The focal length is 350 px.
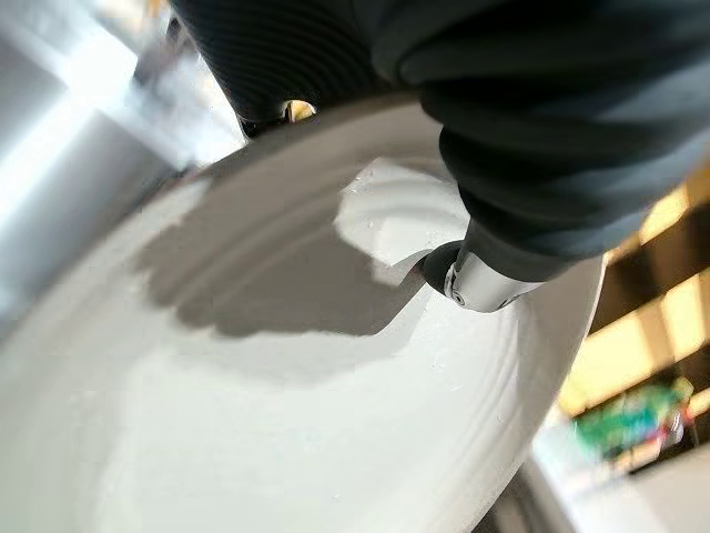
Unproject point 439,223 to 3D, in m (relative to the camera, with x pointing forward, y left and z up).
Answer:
(0.124, -0.028, 0.022)

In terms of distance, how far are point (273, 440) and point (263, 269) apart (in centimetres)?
7.2

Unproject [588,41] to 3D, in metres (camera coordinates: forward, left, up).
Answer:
(0.040, -0.026, 0.028)

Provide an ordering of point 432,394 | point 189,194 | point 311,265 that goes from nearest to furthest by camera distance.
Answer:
point 189,194, point 311,265, point 432,394

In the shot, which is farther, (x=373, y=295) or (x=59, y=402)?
(x=373, y=295)

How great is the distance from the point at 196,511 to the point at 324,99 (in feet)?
0.44

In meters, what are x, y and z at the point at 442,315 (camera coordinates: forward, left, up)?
(0.155, -0.035, -0.013)

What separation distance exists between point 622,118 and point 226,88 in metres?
0.08

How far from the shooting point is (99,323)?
0.08 m

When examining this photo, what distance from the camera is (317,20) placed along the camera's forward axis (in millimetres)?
61

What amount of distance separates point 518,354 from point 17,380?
194mm

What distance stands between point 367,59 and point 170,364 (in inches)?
3.64

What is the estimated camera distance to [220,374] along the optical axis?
112 millimetres

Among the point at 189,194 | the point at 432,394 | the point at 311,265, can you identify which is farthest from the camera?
the point at 432,394

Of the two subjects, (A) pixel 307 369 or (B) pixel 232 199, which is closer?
(B) pixel 232 199

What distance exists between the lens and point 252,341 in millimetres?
114

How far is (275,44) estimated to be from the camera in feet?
0.22

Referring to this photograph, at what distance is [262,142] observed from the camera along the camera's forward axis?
69 millimetres

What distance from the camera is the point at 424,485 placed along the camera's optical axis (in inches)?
7.21

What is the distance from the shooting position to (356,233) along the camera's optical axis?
0.362 ft

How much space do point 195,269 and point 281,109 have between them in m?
0.05

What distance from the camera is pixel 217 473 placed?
121mm

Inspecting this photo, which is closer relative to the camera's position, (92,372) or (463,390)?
(92,372)
